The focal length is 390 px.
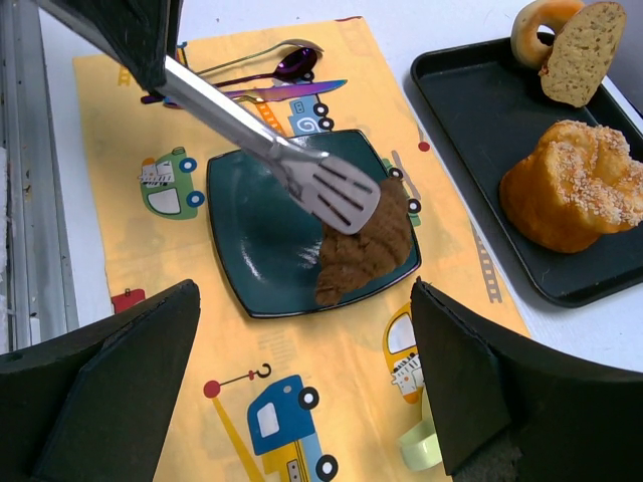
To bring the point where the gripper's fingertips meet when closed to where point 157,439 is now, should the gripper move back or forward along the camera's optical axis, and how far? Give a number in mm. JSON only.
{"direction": "back", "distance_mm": 38}

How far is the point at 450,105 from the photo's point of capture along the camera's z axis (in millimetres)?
488

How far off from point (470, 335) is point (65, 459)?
88 mm

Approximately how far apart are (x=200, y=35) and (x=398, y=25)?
0.266 m

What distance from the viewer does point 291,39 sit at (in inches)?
19.38

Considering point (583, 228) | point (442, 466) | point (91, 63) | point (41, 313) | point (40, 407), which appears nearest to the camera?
point (40, 407)

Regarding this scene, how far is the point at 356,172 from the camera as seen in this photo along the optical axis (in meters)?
0.276

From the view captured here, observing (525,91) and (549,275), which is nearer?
(549,275)

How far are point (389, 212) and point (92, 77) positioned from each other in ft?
1.283

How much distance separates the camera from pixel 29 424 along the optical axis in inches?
2.43

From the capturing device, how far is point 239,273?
353 millimetres

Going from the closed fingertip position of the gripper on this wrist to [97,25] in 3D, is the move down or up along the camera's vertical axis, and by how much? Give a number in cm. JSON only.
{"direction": "up", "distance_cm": 14.6}

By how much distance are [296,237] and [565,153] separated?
0.264 m

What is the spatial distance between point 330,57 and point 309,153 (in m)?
0.288

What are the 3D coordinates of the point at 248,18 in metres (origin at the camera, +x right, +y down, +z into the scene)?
(-0.096, -0.301, 0.514)

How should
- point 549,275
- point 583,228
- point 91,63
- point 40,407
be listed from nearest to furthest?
1. point 40,407
2. point 583,228
3. point 549,275
4. point 91,63

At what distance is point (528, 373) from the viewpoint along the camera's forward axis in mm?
69

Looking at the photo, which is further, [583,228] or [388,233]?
[583,228]

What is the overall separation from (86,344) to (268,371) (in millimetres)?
269

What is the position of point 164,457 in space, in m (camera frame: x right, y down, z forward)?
(-0.123, 0.165, 0.305)

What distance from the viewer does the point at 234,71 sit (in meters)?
0.473

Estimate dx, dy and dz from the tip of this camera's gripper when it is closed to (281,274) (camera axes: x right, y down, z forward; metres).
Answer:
(-0.030, 0.008, 0.208)

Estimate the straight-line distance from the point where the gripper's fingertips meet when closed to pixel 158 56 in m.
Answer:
0.185

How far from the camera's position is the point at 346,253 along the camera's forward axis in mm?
290

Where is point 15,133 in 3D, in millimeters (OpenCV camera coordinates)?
(-328, -122, 417)

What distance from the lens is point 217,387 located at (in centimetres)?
32.9

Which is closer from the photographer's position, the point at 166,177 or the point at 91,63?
the point at 166,177
